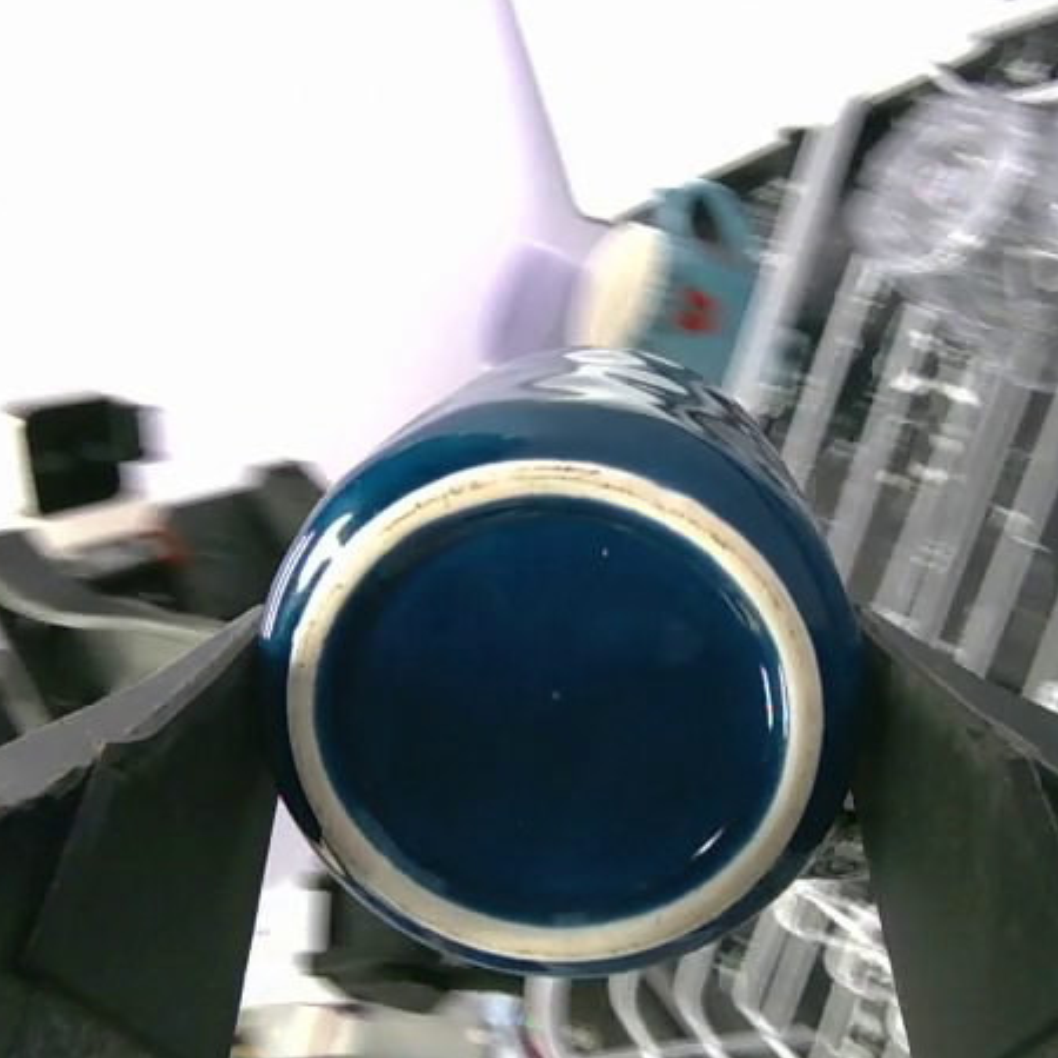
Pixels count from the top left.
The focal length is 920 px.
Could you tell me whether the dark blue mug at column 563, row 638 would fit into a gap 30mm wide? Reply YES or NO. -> NO
